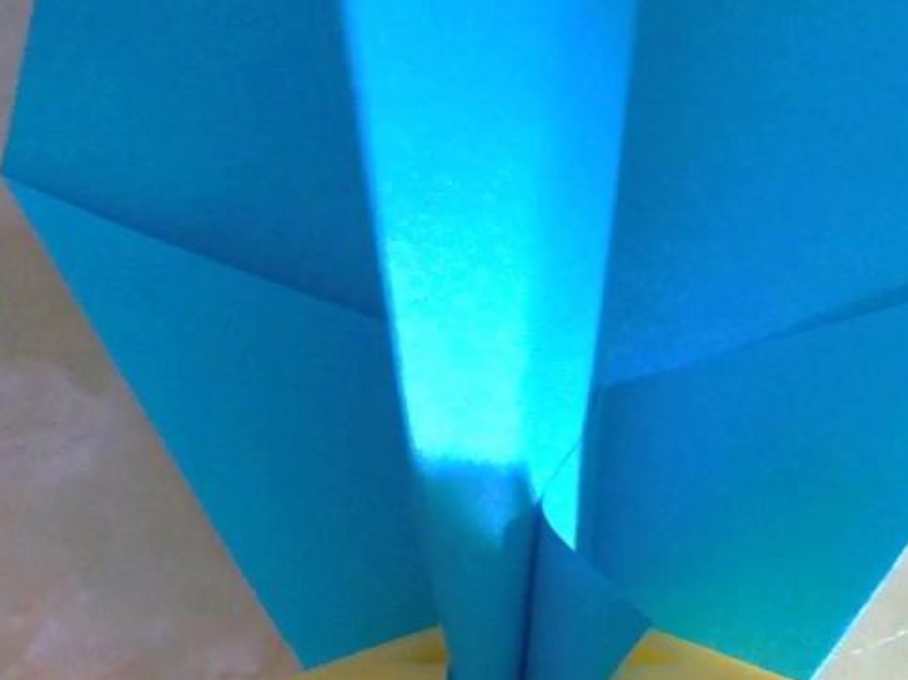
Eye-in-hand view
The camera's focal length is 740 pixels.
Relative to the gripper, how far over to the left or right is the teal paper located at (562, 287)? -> That's 2 mm right.
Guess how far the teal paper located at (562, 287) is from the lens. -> The camera is 74 mm from the teal paper located at (562, 287).
